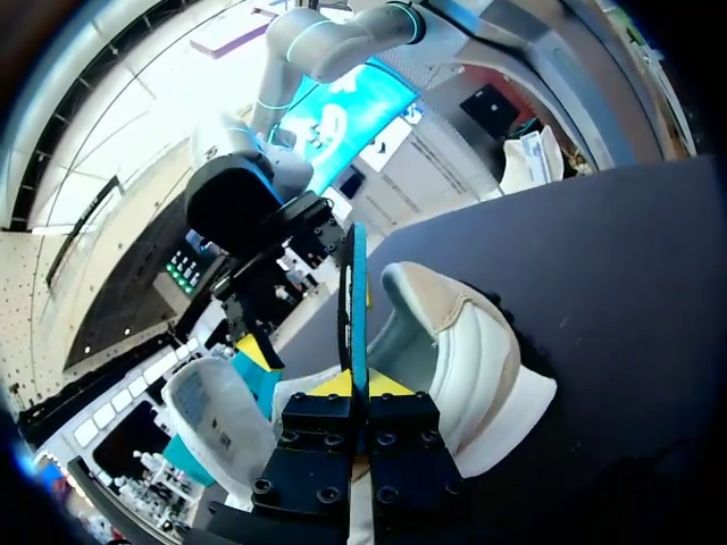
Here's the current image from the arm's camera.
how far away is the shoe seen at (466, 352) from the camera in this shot Around 0.090 m
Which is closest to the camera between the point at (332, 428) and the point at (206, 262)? The point at (332, 428)
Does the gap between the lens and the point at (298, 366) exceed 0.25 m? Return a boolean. True
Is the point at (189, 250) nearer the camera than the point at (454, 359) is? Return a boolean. False
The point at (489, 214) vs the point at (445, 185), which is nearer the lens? The point at (489, 214)
